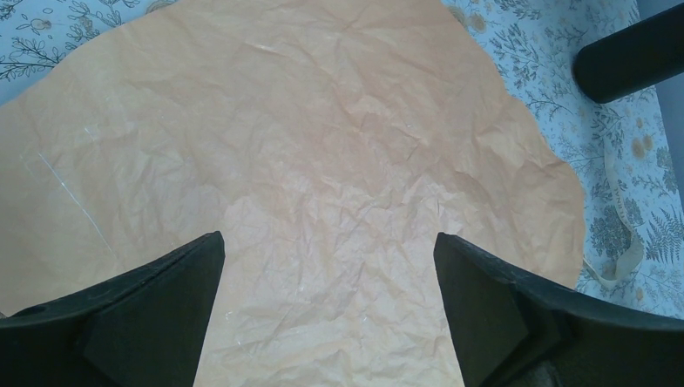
The point at [301, 153]: more than 900 mm from the lens or not? (yes/no) No
The point at [539, 230]: more than 1100 mm from the lens or not? (yes/no) No
The point at [521, 265]: more than 800 mm from the lens or not? (yes/no) No
The point at [163, 73]: more than 500 mm from the lens or not? (yes/no) No
The point at [389, 329]: more than 200 mm from the lens or not? (yes/no) Yes
The point at [495, 370]: more than 39 mm from the lens or not? (yes/no) Yes
is the camera less than 980 mm away from the point at [409, 139]
(yes/no) Yes
